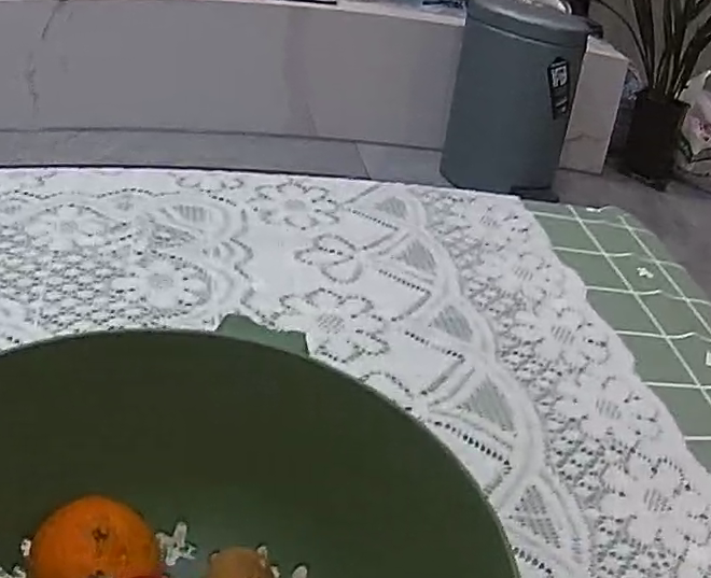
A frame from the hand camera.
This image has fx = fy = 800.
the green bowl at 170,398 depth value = 0.271 m
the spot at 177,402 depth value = 0.271 m
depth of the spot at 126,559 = 0.242 m
